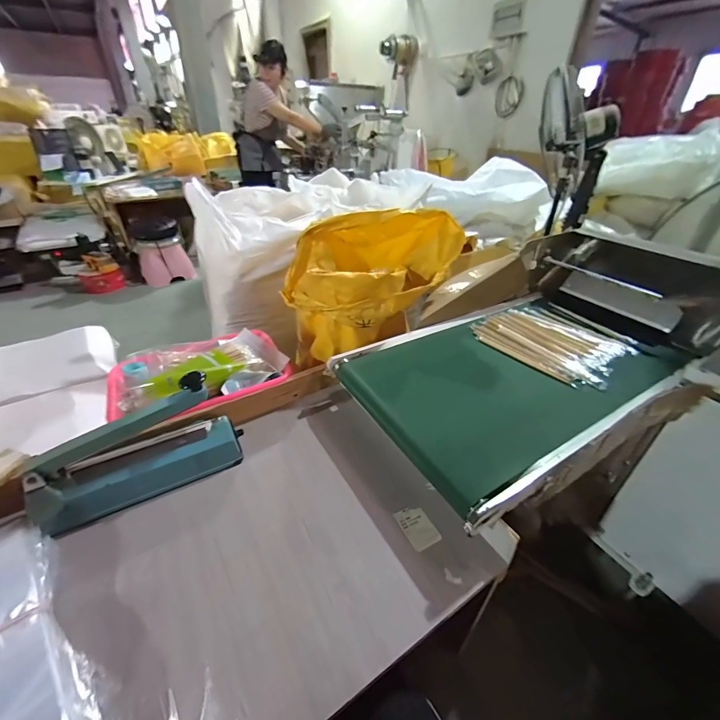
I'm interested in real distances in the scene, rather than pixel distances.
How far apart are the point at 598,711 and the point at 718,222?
4.450ft

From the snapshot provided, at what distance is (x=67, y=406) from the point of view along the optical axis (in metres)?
1.028

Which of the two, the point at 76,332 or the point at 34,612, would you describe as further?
the point at 76,332

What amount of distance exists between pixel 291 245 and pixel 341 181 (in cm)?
67.5

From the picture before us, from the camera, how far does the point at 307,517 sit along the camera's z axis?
56.8 centimetres

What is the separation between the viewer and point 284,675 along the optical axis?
1.343ft

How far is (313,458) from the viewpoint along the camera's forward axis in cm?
66.0

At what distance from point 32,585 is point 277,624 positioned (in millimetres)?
310

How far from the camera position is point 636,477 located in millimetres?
788

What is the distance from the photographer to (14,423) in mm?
923

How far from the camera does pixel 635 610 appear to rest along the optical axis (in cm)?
86.3

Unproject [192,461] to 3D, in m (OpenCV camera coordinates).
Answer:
(-0.289, 0.175, 0.600)

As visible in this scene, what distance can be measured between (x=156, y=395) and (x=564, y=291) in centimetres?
98.0

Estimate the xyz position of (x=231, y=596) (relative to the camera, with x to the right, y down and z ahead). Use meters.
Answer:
(-0.175, 0.323, 0.473)

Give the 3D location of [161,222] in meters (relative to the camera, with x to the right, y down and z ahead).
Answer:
(-1.370, -0.944, 2.392)

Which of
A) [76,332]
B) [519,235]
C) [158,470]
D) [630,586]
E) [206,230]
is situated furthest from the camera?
[519,235]

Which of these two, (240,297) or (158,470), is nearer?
(158,470)

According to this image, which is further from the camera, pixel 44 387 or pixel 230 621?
pixel 44 387

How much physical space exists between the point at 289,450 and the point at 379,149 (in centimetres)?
221.1

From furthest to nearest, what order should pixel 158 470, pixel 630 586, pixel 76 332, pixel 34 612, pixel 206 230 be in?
pixel 76 332, pixel 206 230, pixel 630 586, pixel 158 470, pixel 34 612

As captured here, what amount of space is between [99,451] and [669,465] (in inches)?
42.77

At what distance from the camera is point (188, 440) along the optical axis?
59.8 cm

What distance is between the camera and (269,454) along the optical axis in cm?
66.5
